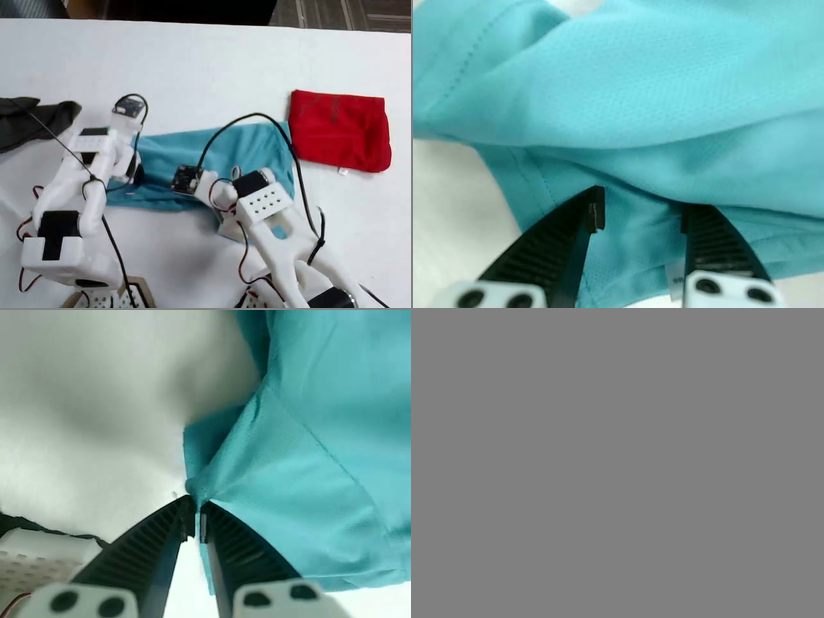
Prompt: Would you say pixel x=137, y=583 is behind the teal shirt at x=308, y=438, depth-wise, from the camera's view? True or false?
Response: false

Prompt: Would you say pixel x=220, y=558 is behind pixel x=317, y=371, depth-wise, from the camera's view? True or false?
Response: false

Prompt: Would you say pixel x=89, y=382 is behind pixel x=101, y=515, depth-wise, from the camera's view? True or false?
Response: false

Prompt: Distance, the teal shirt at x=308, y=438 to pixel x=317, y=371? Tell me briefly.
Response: About 3.1 centimeters apart.

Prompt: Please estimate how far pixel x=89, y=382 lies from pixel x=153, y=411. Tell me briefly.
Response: Somewhere around 3.1 centimeters.

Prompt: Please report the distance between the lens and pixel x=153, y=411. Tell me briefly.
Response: I'd estimate 13.8 centimeters.

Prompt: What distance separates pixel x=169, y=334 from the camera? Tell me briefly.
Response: I'd say 12.3 centimeters.

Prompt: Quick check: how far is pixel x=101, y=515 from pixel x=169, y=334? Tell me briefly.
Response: Looks like 10.4 centimeters.

